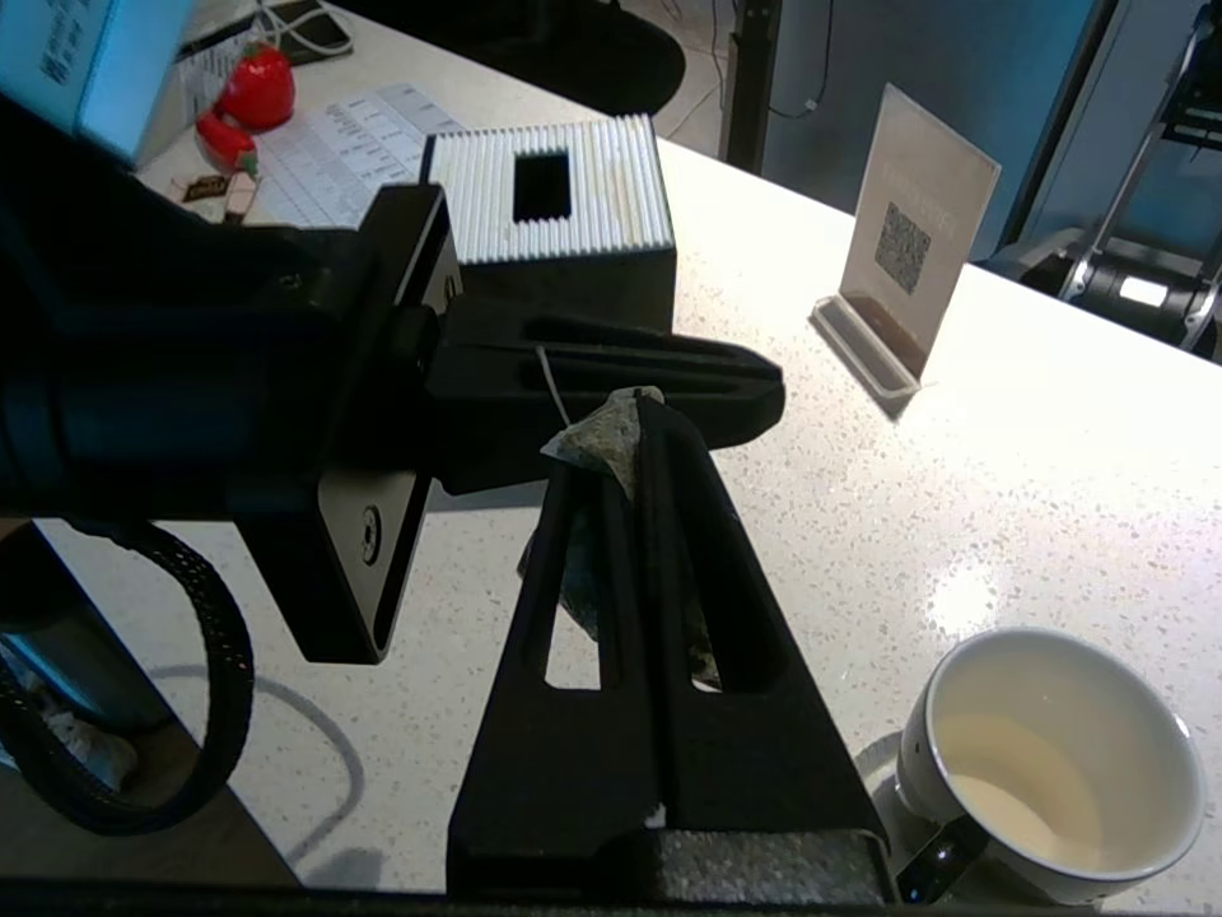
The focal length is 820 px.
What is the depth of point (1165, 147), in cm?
121.6
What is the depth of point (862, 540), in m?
0.465
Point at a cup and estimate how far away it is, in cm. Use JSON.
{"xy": [1048, 755], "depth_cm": 32.2}
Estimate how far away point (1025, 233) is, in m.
1.751
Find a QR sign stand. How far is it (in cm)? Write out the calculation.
Pixel: (929, 173)
Edges: (859, 378), (944, 125)
Apparent size = √((944 − 859)² + (378 − 125)²) = 267 px
Physical size ≈ 16.6 cm
Depth = focal length × physical size ÷ apparent size = 820 × 16.6 ÷ 267 = 51.0 cm
